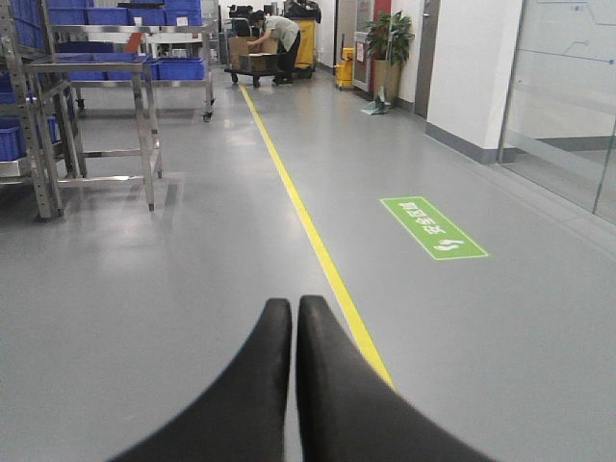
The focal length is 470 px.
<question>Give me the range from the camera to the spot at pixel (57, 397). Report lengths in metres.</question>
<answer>1.35 metres</answer>
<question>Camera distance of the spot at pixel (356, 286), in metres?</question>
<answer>1.91 metres</answer>
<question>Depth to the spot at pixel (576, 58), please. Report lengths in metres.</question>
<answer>2.73 metres</answer>
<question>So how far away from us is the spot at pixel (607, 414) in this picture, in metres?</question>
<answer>1.31 metres</answer>
